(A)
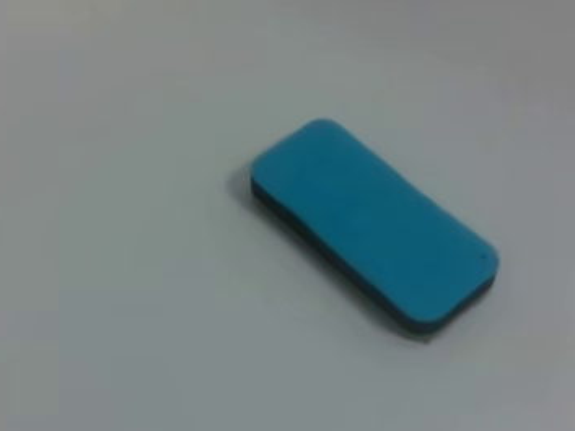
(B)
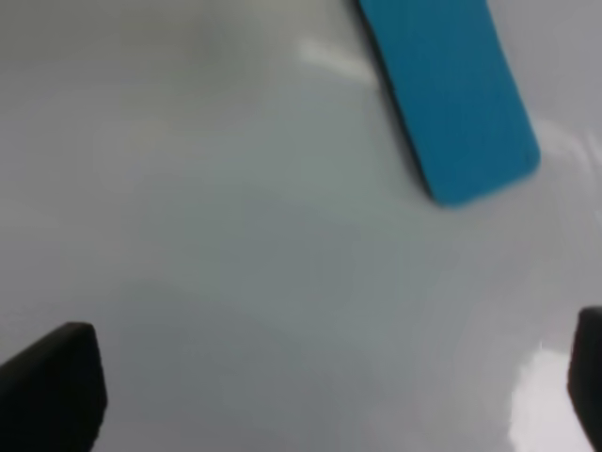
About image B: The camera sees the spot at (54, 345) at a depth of 11.1 cm.
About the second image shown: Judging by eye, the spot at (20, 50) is 23.1 cm from the camera.
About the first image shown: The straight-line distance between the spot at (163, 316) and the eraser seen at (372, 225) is 8.9 cm.
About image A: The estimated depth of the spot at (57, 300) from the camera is 38.2 cm.
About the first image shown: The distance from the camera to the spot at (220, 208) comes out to 40.6 cm.
